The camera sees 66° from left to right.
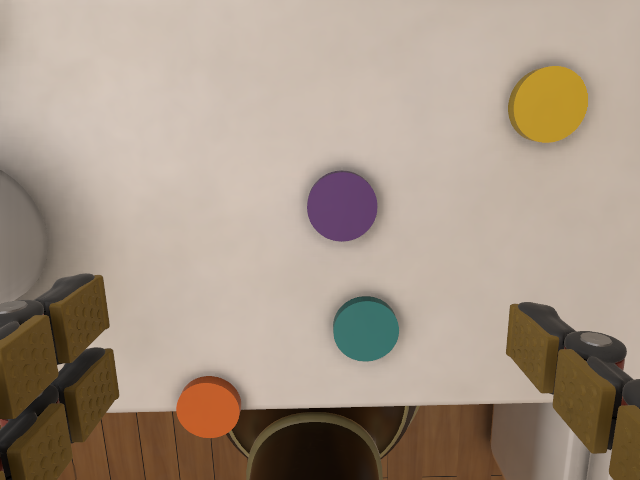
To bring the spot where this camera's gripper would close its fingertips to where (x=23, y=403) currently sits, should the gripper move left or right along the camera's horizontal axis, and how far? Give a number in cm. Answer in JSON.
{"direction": "left", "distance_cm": 6.7}

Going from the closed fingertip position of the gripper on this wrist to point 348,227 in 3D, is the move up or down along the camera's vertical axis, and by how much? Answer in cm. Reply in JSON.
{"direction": "up", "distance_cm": 3.9}

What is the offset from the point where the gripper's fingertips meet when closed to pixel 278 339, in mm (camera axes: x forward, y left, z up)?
(207, 28, -44)

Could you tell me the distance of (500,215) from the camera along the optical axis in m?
0.35

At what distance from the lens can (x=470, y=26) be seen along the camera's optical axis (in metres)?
0.32

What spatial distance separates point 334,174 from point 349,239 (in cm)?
4.6

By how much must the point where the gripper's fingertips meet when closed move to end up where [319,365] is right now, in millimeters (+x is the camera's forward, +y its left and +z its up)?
(213, -3, -65)

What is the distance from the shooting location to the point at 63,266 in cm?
35.7

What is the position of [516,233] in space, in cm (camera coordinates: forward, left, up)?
(35.3, -14.0, 0.5)

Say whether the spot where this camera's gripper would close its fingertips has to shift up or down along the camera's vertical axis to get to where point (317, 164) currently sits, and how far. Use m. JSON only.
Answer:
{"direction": "up", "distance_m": 0.083}

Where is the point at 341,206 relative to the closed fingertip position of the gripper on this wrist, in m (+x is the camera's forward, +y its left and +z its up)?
(0.170, -0.018, 0.054)

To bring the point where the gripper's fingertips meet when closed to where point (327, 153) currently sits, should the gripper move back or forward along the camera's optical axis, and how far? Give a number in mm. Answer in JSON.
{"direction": "forward", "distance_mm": 171}

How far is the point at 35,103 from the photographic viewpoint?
12.88 inches

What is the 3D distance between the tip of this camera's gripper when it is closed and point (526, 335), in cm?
6.8

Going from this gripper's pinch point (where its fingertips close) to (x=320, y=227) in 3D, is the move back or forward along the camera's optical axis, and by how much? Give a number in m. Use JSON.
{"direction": "forward", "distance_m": 0.174}

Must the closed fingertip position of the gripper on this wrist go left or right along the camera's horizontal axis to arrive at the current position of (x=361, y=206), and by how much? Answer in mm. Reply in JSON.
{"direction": "right", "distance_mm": 32}

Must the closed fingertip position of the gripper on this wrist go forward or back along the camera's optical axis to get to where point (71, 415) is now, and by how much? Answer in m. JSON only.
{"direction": "back", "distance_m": 0.023}

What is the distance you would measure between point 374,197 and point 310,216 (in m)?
0.04

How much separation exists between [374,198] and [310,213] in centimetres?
4.5

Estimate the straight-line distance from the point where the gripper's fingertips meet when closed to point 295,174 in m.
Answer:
0.19
